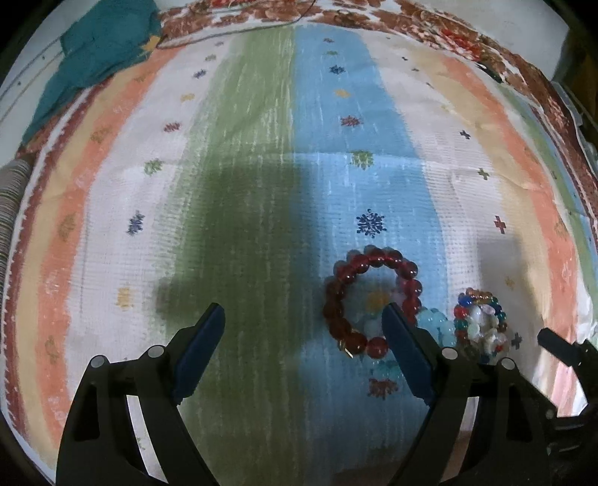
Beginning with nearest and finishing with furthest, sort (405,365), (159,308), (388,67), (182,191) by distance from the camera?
(405,365), (159,308), (182,191), (388,67)

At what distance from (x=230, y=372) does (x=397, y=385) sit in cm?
11.2

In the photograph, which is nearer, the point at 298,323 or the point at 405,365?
the point at 405,365

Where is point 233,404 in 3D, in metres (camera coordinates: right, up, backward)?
(-0.044, -0.099, -0.116)

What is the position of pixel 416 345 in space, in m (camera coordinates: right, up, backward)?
(0.044, -0.038, -0.075)

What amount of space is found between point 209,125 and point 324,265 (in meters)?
0.17

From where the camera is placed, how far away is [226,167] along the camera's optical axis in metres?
0.17

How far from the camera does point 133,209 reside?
156mm

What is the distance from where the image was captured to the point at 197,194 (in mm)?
165

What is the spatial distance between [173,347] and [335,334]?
93mm

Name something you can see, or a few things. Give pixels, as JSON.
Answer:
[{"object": "dark red round-bead bracelet", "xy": [369, 303]}, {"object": "teal cloth", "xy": [100, 52]}]

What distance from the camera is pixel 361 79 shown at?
23.2 centimetres

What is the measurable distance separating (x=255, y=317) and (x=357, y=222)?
97 mm

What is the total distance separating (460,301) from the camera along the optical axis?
0.14 meters

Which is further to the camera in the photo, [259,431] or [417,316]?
[417,316]

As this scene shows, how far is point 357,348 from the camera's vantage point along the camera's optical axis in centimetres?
12.5

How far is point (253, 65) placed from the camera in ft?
0.77

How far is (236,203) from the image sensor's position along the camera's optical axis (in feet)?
0.54
